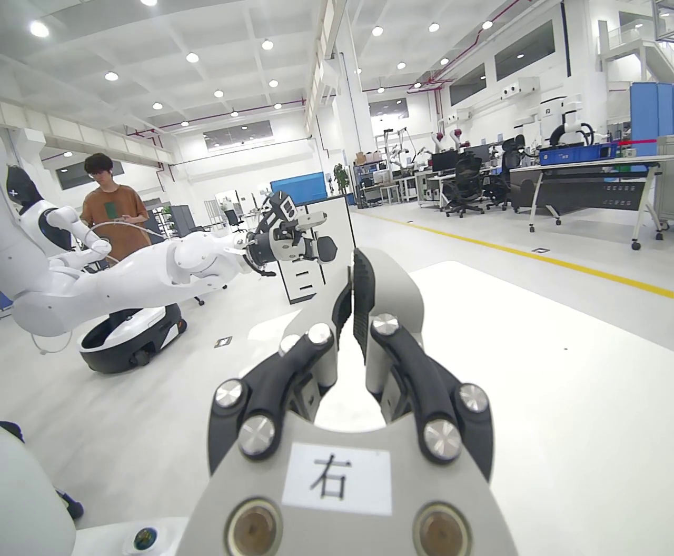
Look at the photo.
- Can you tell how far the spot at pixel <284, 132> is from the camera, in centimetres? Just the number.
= 693.2
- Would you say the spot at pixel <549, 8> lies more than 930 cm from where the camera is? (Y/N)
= N
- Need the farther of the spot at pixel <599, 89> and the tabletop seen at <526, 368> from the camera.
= spot at pixel <599, 89>
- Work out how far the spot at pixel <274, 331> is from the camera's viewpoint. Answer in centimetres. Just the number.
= 62.5
